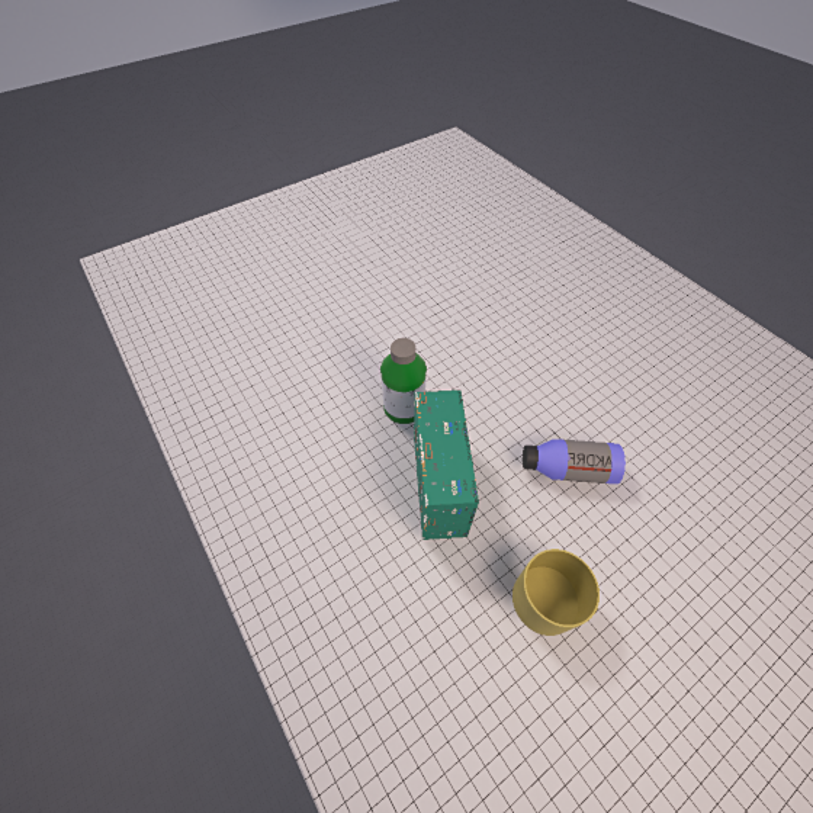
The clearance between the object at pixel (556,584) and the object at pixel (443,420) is 0.068 meters.
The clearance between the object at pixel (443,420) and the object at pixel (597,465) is 0.078 meters.
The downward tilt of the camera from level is 56 deg.
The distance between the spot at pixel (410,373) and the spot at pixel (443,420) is 0.079 meters.
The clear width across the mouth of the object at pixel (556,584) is 0.068 meters.
